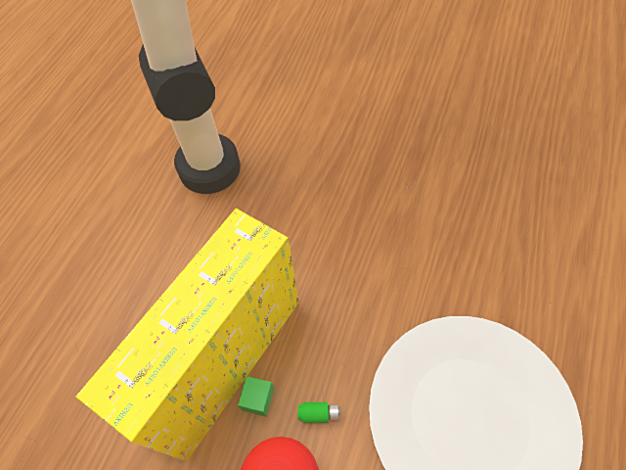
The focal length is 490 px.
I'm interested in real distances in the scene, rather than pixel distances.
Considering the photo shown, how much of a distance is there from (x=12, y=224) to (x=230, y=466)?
1.538 feet

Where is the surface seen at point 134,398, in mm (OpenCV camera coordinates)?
(-150, 137, 413)

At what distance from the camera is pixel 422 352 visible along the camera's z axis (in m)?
0.586

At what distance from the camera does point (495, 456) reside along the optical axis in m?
0.534

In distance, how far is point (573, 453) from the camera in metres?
0.520

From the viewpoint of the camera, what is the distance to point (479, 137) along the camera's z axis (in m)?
0.758

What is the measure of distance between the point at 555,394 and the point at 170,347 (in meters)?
0.423

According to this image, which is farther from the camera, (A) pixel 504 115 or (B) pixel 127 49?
(B) pixel 127 49

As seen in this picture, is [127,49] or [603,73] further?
[127,49]

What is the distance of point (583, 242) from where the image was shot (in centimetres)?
66.2

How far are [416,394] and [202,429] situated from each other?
24.4 centimetres

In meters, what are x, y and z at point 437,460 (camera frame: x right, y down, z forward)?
(0.136, 0.245, 0.534)

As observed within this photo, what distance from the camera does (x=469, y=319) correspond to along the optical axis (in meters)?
0.595

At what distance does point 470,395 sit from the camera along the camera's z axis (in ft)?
1.859

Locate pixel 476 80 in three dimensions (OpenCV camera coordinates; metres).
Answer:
(0.273, -0.256, 0.818)

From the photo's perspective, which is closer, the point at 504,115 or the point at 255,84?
the point at 504,115

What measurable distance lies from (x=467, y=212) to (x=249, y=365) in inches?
14.30

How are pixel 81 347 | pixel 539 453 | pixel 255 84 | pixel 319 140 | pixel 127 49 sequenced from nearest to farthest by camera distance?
1. pixel 539 453
2. pixel 81 347
3. pixel 319 140
4. pixel 255 84
5. pixel 127 49

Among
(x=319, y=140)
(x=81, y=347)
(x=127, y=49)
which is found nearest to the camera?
(x=81, y=347)

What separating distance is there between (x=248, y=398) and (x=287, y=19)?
689 mm

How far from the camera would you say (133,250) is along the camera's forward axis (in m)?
0.683

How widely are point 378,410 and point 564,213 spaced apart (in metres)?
0.383

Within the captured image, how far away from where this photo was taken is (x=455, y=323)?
1.953 feet
